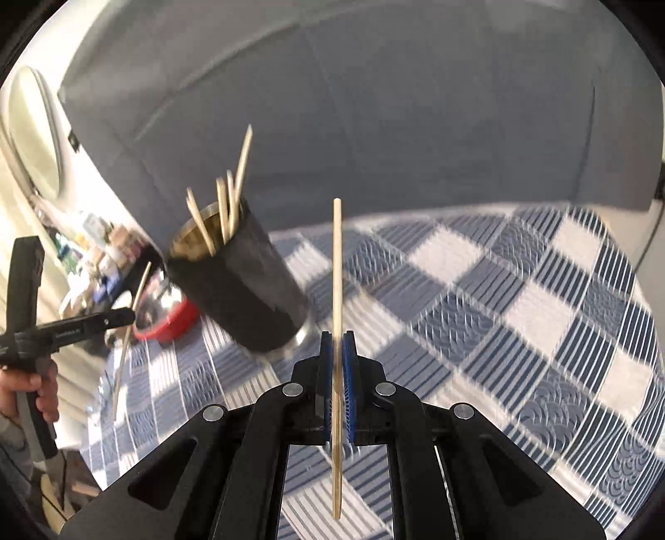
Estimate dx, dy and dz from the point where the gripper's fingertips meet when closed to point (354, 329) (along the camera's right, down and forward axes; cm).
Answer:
(2.5, 2.3, 15.8)

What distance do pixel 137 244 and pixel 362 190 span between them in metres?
0.603

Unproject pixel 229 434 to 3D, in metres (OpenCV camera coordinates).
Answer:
(-0.032, 0.049, 0.063)

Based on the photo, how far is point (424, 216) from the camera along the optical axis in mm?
362

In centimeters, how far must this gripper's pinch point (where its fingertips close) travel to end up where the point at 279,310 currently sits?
13.6

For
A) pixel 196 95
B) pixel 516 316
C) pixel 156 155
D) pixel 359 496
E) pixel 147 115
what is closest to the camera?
pixel 359 496

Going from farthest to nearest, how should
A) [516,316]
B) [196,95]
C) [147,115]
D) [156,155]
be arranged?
[156,155], [147,115], [196,95], [516,316]

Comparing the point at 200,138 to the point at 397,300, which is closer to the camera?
the point at 397,300

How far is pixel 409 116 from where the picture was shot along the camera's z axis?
25.3 centimetres

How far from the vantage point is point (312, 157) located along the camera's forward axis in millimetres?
326

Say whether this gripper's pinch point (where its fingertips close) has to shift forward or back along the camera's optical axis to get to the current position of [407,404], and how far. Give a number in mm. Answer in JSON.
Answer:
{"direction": "back", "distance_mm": 60}

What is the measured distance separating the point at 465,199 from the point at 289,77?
292 mm

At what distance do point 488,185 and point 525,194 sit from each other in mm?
66

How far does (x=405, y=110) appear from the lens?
0.814ft

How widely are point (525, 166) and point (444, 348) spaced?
272 mm

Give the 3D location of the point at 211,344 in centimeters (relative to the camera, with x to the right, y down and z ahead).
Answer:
(-18.2, 10.1, 34.6)

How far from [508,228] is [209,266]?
0.361 metres

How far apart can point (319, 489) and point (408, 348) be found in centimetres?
17.0

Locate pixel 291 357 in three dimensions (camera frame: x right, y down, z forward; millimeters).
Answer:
(-48, 95, 289)

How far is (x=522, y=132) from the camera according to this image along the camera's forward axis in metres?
0.218

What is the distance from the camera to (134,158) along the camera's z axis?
1.163 feet

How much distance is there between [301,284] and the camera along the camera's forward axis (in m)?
0.364

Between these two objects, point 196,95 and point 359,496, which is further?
point 196,95

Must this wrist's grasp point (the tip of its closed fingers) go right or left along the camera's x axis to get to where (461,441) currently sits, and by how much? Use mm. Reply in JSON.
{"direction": "right", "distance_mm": 35}

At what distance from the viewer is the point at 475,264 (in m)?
0.282

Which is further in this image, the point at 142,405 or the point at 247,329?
the point at 142,405

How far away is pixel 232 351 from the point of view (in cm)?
32.4
